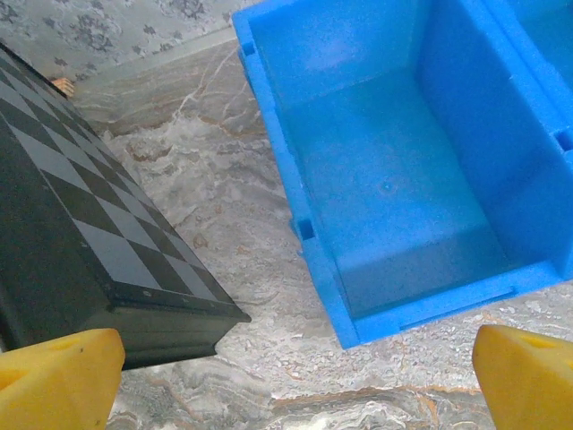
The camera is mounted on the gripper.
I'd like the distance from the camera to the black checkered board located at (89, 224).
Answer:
17 cm
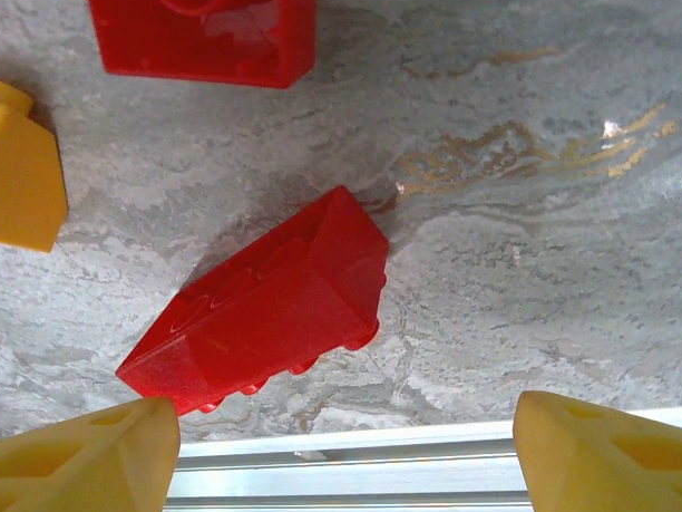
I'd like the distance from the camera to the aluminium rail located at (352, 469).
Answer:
16 cm
